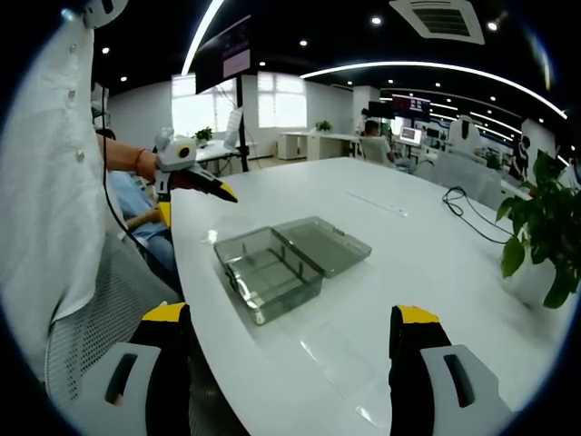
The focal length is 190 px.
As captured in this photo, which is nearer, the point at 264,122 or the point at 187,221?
the point at 187,221

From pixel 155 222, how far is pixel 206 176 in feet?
2.660

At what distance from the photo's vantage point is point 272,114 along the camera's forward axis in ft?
16.070

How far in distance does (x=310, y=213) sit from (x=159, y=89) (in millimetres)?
5436

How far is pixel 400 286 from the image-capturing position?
0.273m

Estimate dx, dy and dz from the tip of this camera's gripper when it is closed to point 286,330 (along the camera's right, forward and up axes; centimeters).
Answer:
(-1.0, 9.7, -7.9)

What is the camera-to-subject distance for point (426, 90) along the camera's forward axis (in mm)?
3519

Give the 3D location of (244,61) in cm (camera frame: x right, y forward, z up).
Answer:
(-21.5, 63.5, 74.3)

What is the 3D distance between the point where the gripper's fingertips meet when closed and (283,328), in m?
0.127

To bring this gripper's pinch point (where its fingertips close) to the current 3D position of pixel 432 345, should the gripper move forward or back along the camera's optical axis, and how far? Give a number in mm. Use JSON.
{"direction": "back", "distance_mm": 72}

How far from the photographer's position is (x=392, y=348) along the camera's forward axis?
7.1cm

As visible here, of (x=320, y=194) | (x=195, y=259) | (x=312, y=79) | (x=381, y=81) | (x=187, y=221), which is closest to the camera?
(x=195, y=259)

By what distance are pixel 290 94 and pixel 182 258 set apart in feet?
19.606

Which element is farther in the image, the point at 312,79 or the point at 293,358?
the point at 312,79

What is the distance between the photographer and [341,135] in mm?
3980

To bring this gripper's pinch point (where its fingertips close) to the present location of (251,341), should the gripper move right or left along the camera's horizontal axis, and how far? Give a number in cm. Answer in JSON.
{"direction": "left", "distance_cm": 5.4}

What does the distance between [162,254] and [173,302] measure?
2.317 ft

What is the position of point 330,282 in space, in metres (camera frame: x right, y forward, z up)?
(0.065, 0.299, -0.098)

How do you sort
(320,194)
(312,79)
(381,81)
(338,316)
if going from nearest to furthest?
(338,316)
(320,194)
(381,81)
(312,79)

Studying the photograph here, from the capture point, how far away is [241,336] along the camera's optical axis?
8.32 inches

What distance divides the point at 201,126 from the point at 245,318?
5.140 meters

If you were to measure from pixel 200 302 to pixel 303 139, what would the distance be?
5.234 meters

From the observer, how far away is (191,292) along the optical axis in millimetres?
271

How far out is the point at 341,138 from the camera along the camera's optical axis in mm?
3387

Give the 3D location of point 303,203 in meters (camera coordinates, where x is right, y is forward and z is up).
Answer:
(0.038, 0.578, 0.058)

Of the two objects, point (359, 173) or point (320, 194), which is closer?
point (320, 194)

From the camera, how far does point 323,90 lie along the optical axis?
17.183 ft
